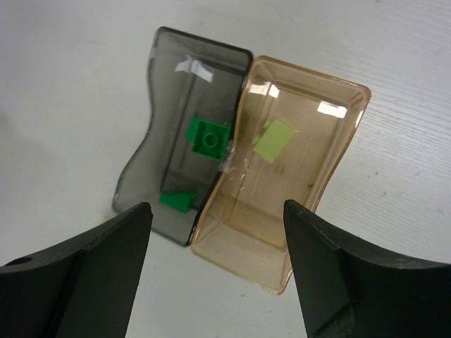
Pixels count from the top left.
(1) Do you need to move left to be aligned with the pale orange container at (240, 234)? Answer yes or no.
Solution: no
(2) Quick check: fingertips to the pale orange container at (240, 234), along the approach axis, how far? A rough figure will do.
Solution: 5 centimeters
